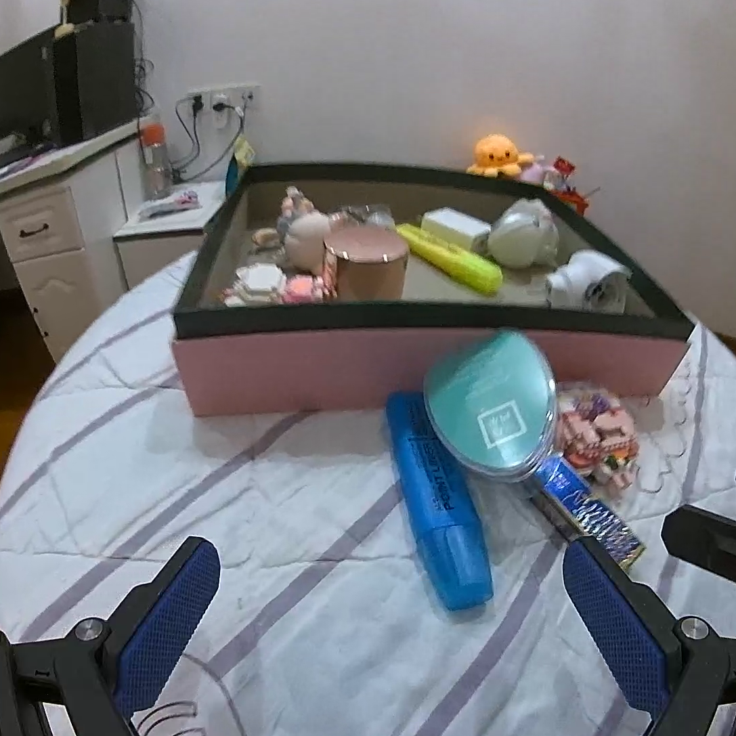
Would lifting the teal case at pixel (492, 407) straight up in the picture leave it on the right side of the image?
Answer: yes
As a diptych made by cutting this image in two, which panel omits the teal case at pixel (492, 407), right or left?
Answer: left
